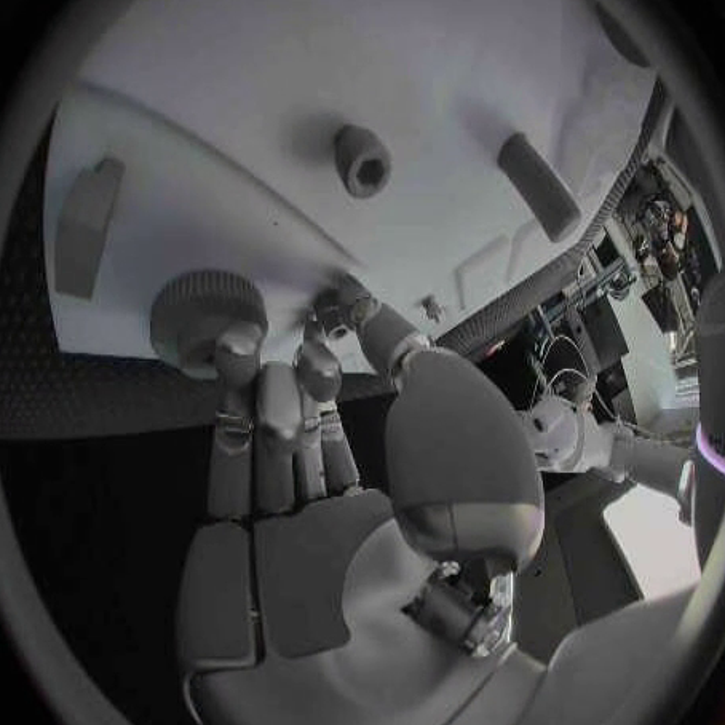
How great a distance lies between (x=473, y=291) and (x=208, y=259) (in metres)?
0.224

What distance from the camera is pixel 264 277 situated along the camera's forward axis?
0.094 metres

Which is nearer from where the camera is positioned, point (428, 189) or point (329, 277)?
point (428, 189)

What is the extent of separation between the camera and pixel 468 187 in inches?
3.09

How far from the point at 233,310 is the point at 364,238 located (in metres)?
0.062

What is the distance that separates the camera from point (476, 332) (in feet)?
1.545

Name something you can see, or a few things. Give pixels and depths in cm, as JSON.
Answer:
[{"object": "round knurled knob", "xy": [208, 316], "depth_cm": 7.7}]

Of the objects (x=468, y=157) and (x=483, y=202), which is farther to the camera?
(x=483, y=202)

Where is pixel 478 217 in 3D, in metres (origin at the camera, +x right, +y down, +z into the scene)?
(0.067, -0.067, 0.104)

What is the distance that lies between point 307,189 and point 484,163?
73 mm

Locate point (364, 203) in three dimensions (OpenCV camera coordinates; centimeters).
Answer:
(0.1, -4.6, 6.9)

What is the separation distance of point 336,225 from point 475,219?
0.281 ft

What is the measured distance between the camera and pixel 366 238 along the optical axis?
3.34 inches

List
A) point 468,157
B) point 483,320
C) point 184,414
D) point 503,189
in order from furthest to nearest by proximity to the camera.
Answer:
point 483,320 → point 184,414 → point 503,189 → point 468,157

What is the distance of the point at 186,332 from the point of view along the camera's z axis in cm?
7.6

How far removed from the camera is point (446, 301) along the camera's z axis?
213 mm

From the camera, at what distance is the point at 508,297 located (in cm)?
32.4

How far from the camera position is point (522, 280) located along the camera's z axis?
272 mm
